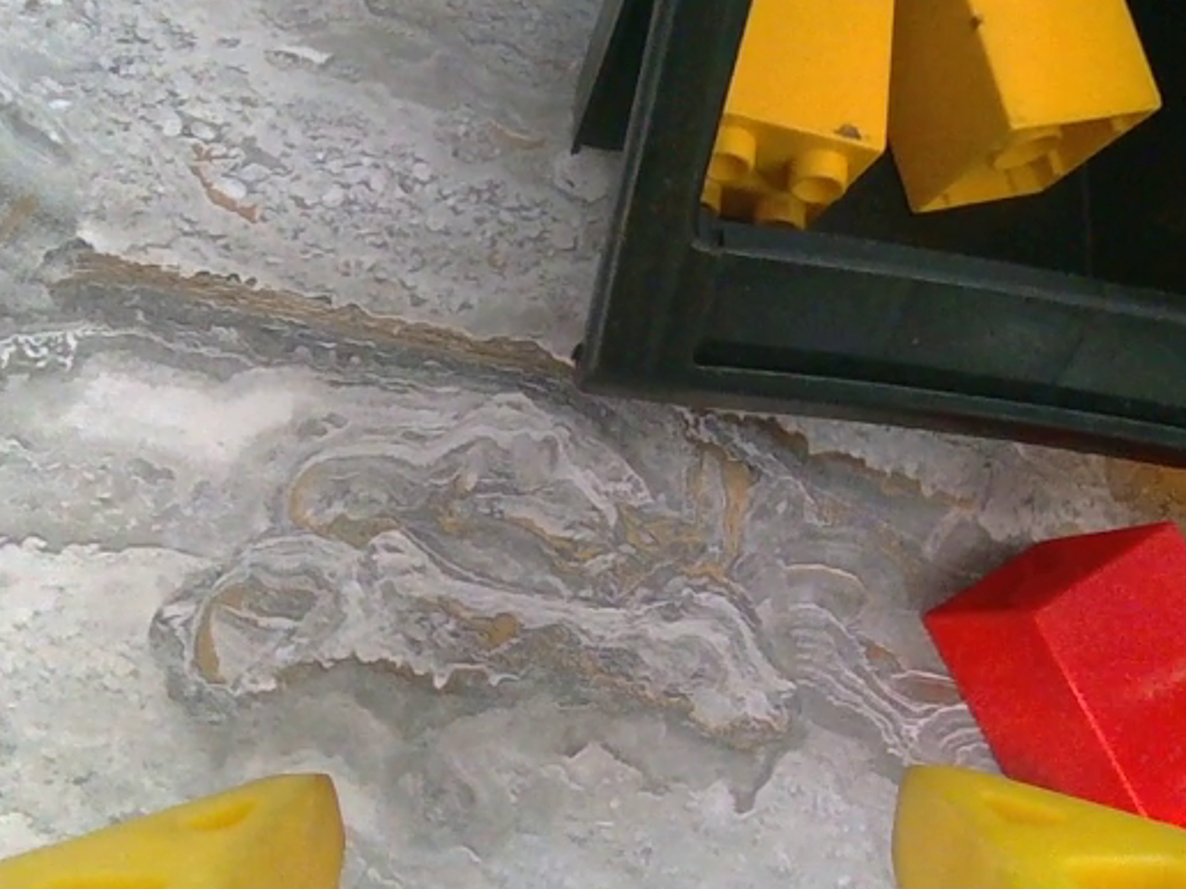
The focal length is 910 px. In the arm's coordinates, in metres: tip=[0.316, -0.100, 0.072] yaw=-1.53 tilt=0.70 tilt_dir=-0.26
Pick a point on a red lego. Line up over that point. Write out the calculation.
Red lego: pixel (1108, 664)
Spot straight below the gripper: (531, 767)
Offset right in the image ≈ 0.085 m
Offset up in the image ≈ 0.016 m
Image right, in the arm's axes = (cos(yaw), sin(yaw)) = (cos(-1.53), sin(-1.53)) = (0.041, -0.999)
Image up, in the arm's axes = (-sin(yaw), cos(yaw)) = (0.999, 0.041)
Move = offset right · image right + offset up · image up = 0.085 · (0.041, -0.999) + 0.016 · (0.999, 0.041) = (0.019, -0.084) m
Target = tip + move = (0.316, -0.100) + (0.019, -0.084) = (0.335, -0.184) m
Length of the move = √(0.019² + (-0.084)²) = 0.086 m
Lined up already (within 0.02 m)? 0.086 ≥ 0.02, so no
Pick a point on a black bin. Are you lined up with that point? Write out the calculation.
Black bin: pixel (936, 330)
Spot straight below the gripper: (531, 767)
Offset right in the image ≈ 0.054 m
Offset up in the image ≈ 0.064 m
Image right, in the arm's axes = (cos(yaw), sin(yaw)) = (cos(-1.53), sin(-1.53)) = (0.041, -0.999)
Image up, in the arm's axes = (-sin(yaw), cos(yaw)) = (0.999, 0.041)
Move = offset right · image right + offset up · image up = 0.054 · (0.041, -0.999) + 0.064 · (0.999, 0.041) = (0.066, -0.051) m
Target = tip + move = (0.316, -0.100) + (0.066, -0.051) = (0.382, -0.151) m
Length of the move = √(0.066² + (-0.051)²) = 0.083 m
Lined up (within 0.02 m)? 0.083 ≥ 0.02, so no
